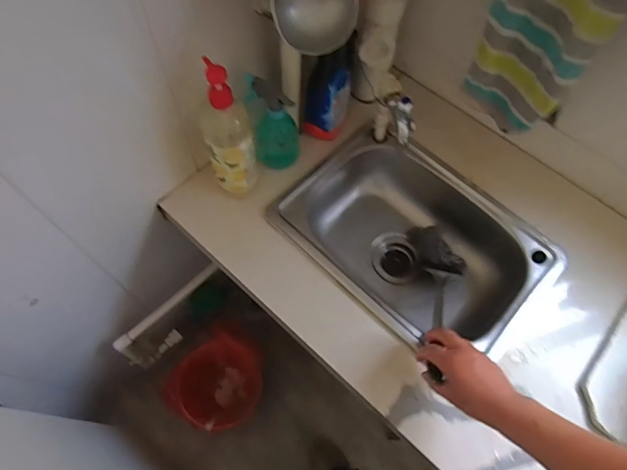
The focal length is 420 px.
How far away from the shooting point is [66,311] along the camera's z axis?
31.52 inches

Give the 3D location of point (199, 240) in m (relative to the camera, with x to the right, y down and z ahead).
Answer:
(-0.204, 0.010, 0.752)

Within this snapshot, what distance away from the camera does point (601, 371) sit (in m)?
0.67

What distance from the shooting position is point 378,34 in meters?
0.75

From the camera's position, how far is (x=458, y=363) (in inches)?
21.52

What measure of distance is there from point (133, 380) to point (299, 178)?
80.4 centimetres

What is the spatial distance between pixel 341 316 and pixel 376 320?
59 millimetres

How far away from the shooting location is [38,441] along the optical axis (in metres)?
0.64

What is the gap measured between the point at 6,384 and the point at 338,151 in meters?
0.78

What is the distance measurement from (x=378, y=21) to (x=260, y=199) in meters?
0.38

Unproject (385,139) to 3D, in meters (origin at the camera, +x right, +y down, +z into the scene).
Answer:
(0.148, -0.196, 0.865)

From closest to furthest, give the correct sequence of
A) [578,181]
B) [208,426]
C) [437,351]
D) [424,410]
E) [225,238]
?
[437,351]
[424,410]
[225,238]
[578,181]
[208,426]

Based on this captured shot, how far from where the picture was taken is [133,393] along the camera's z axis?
1195mm

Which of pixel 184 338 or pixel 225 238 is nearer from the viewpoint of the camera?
pixel 225 238

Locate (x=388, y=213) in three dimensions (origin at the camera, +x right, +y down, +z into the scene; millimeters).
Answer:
(160, -46, 891)

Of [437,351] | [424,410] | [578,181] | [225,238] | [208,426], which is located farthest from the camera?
[208,426]

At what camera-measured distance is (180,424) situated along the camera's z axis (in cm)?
122.7

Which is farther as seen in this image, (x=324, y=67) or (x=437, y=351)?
(x=324, y=67)

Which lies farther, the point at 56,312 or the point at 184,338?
the point at 184,338

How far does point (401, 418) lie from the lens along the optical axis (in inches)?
25.36

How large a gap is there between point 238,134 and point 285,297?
0.28 m

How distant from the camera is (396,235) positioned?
88.5 cm

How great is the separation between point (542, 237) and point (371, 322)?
1.197ft
